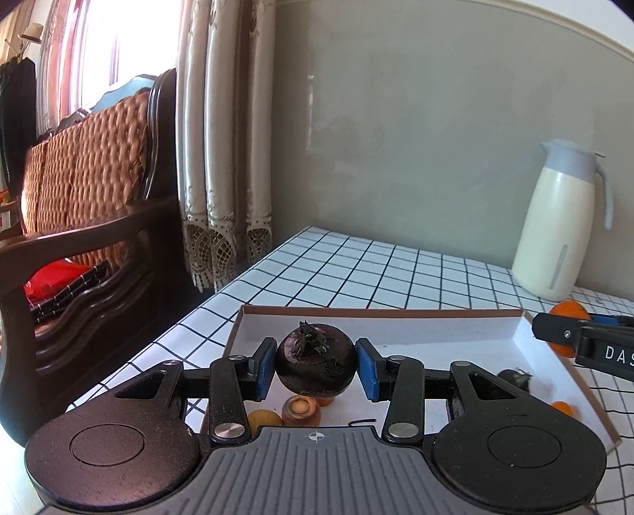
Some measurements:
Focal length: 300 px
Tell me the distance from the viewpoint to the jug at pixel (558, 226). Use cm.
Close to 35.1cm.
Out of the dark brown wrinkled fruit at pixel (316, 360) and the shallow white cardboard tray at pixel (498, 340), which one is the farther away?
Looks like the shallow white cardboard tray.
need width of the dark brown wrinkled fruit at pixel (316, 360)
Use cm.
Somewhere near 3.7cm.
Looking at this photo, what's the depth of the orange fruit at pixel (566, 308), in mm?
It's about 150mm away.
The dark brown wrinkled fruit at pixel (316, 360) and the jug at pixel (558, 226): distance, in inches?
About 18.0in.
